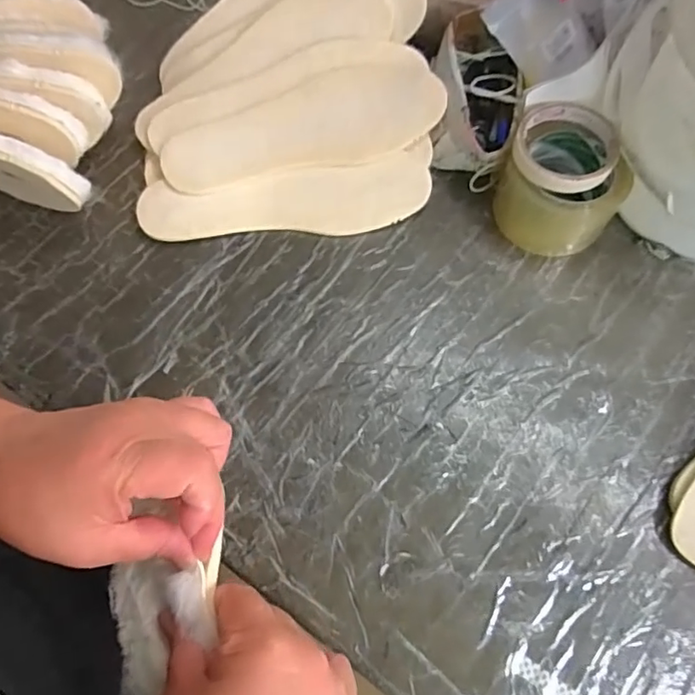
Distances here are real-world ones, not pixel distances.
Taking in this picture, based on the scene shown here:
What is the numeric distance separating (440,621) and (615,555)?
144 mm

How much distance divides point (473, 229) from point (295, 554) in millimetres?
342

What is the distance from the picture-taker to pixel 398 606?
16.30 inches

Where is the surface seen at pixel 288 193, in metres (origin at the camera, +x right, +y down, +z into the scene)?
(-0.058, -0.147, 0.552)

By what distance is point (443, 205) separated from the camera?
22.28 inches

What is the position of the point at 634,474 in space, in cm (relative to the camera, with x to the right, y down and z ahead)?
(23.2, 10.4, 46.0)

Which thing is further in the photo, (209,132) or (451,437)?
(209,132)

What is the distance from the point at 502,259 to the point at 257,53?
0.317 m

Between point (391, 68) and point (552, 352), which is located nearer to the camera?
point (552, 352)

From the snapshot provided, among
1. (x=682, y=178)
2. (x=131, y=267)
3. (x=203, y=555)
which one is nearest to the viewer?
(x=203, y=555)

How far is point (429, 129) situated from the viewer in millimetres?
553

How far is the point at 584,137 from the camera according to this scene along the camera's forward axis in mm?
525

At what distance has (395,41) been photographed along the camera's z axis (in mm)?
580

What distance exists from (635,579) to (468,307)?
0.841 feet

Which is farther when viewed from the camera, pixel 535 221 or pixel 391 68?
pixel 391 68

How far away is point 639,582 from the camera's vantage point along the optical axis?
1.390 feet

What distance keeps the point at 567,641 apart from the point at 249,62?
23.05 inches

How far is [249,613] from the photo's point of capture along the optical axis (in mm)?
245

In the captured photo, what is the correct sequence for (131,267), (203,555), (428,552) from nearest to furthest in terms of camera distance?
(203,555) < (428,552) < (131,267)

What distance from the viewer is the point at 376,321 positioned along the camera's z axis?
0.516 m

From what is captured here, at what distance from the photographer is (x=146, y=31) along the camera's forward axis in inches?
25.45

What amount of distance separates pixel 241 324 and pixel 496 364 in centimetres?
22.9

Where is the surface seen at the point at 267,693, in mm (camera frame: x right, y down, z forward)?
(-32, 140, 219)
